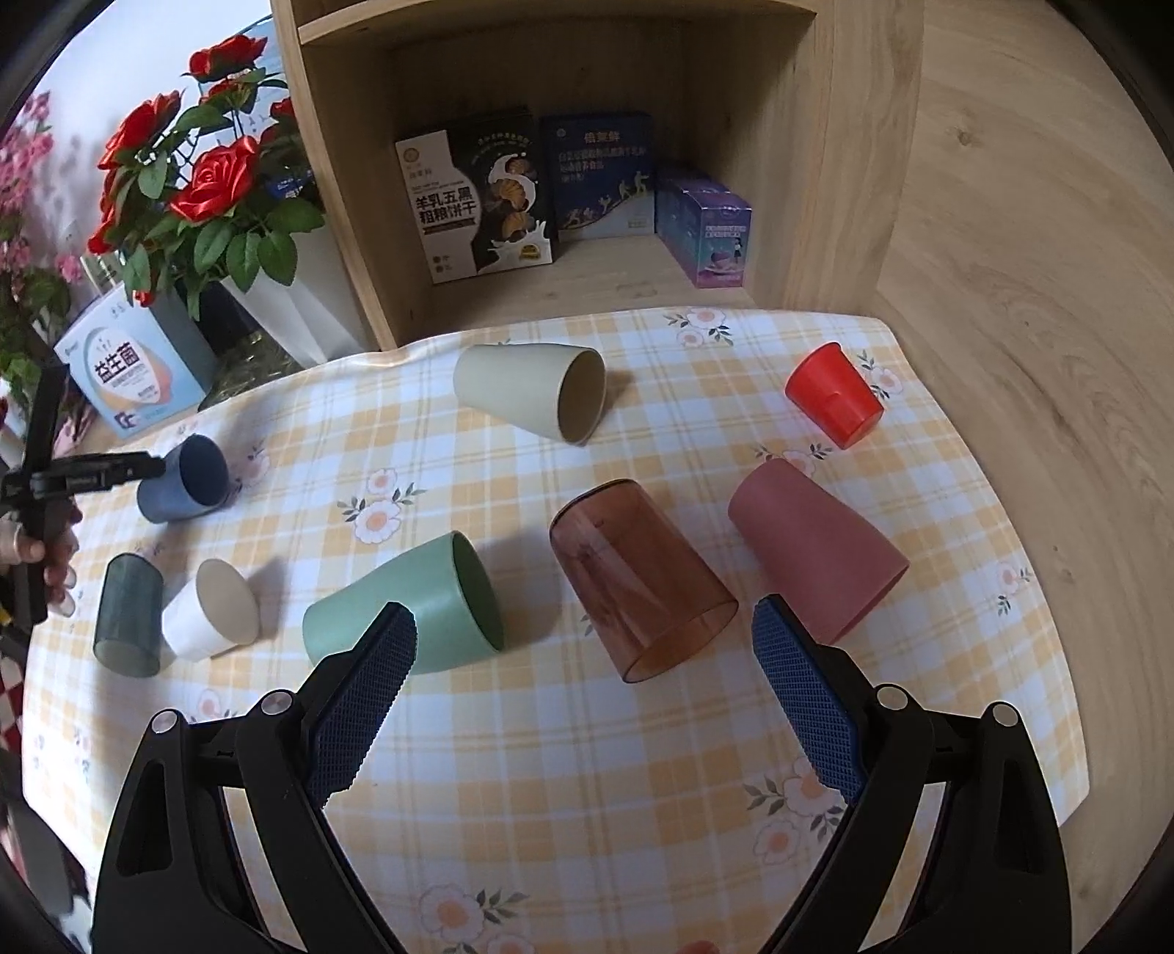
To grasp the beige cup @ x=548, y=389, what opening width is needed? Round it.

Roughly 6 centimetres.

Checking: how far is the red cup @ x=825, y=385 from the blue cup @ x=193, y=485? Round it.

Roughly 55 centimetres.

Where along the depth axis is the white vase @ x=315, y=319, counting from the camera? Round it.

Roughly 38 centimetres.

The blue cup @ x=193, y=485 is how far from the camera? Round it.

Roughly 30 centimetres.

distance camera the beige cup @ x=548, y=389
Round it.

Roughly 29 centimetres.

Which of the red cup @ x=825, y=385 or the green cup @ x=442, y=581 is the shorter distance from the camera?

The green cup.

